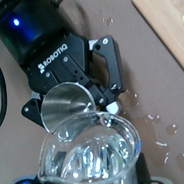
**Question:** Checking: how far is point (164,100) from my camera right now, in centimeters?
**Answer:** 28.9 centimeters from the camera.

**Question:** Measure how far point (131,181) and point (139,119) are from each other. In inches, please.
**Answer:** About 6.7 inches, straight-line.

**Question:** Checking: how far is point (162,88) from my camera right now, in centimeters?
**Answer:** Maybe 29.0 centimeters.

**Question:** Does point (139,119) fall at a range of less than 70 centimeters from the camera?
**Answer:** yes

